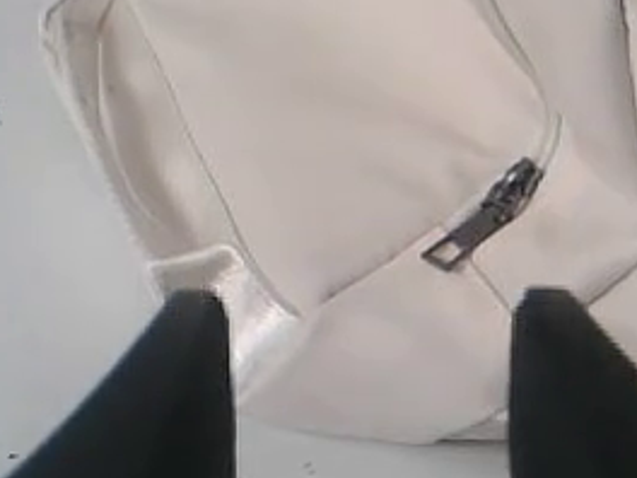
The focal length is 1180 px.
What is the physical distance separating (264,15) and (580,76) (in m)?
0.126

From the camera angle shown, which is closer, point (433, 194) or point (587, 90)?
point (587, 90)

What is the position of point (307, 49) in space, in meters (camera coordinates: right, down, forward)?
(-0.003, -0.056, 0.351)

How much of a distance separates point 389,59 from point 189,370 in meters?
0.231

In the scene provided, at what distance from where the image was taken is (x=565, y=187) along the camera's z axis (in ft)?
0.913

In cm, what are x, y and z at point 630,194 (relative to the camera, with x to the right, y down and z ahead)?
(7.2, -1.0, 27.4)

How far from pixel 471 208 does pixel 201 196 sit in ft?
0.279

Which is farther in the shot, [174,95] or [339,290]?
[174,95]

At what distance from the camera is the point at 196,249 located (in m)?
0.339

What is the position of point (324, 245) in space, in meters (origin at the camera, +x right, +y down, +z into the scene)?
(0.002, 0.001, 0.321)

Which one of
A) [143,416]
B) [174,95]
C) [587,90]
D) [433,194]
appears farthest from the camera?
[174,95]

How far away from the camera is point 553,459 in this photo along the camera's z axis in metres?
0.111

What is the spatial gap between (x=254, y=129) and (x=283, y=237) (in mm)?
38

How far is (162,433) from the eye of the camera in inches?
3.98

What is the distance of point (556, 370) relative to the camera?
108 millimetres

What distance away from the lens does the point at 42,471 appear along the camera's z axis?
0.087 meters

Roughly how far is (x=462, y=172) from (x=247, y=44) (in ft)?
0.296

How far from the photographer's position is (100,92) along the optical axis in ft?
1.254

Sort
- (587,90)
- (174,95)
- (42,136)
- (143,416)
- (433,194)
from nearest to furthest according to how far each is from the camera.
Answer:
(143,416) < (587,90) < (433,194) < (174,95) < (42,136)

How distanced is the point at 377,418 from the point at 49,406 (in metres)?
0.243

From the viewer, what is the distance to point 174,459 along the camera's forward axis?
0.105 m

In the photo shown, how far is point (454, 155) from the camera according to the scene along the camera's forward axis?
0.311m
